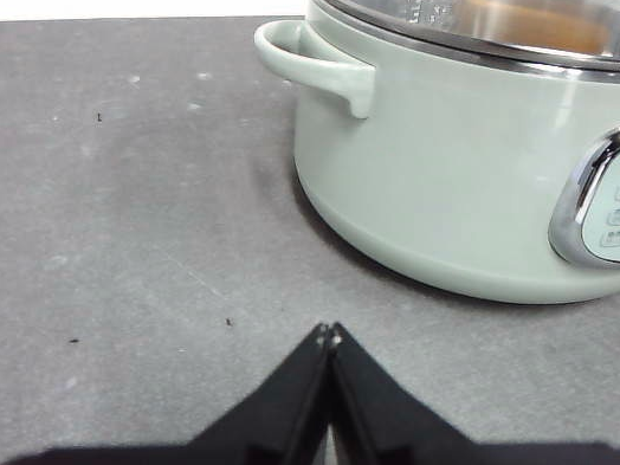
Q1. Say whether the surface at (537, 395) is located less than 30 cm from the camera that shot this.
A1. Yes

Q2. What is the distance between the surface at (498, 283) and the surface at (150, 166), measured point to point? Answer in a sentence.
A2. They're about 25.5 cm apart.

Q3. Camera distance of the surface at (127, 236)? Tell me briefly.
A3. Approximately 32.6 cm.

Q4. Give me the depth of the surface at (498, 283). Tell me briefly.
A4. Looks like 25.8 cm.

